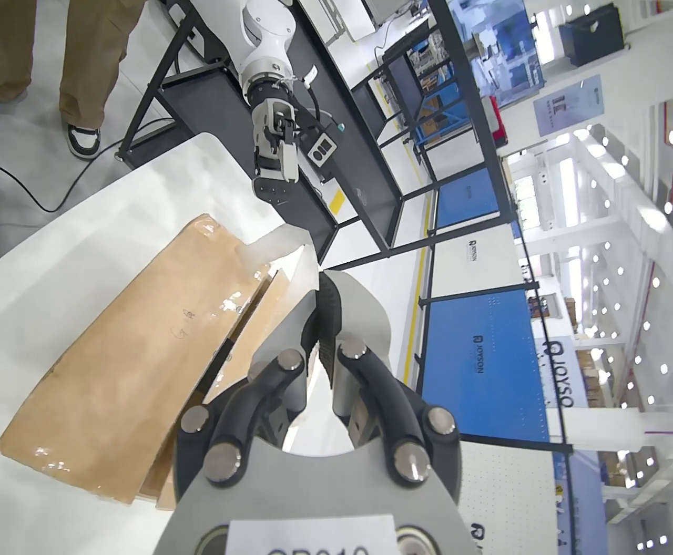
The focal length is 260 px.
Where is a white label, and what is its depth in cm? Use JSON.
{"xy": [349, 534], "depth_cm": 5.0}
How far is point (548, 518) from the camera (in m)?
1.347
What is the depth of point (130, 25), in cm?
51.4
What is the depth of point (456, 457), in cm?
6.1
